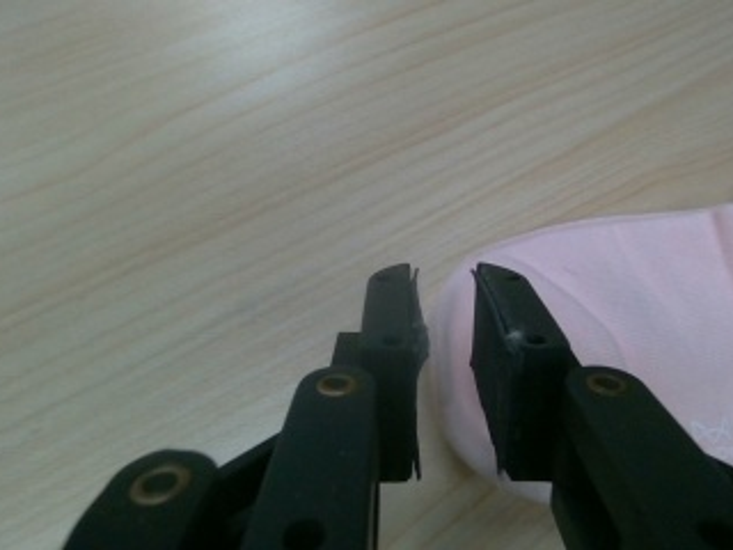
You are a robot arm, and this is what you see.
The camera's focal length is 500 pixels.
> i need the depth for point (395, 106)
It's about 16.7 cm away.
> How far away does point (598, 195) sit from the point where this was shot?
It's 15.5 cm away.
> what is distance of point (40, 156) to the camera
I'd say 15.5 cm.
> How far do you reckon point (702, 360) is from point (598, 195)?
They're about 6.1 cm apart.
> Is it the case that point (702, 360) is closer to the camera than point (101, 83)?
Yes
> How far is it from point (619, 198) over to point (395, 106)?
Around 8.0 cm, point to point.
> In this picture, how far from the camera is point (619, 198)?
Estimated at 15.4 cm.
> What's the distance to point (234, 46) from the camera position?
That's 17.6 cm.
